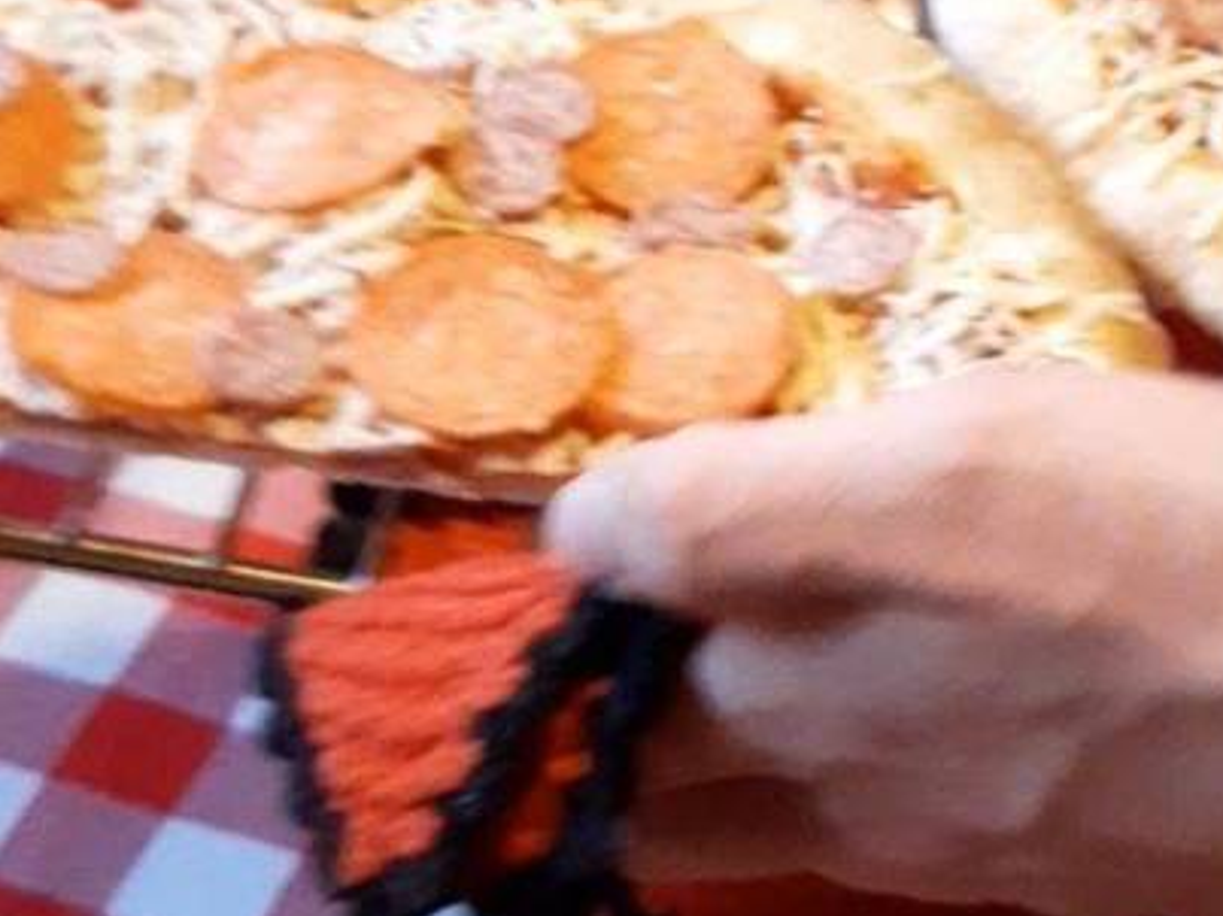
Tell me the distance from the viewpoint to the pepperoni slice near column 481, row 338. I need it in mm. That's 847 millimetres.
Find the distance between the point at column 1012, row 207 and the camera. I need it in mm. It's about 896 millimetres away.
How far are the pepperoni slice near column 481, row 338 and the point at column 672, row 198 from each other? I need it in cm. Just about 5.5 centimetres.
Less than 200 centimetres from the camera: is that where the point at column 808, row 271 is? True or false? True.
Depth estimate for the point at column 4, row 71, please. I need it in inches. It's 34.3 inches away.
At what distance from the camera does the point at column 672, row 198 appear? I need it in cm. Somewhere near 88.3 centimetres.
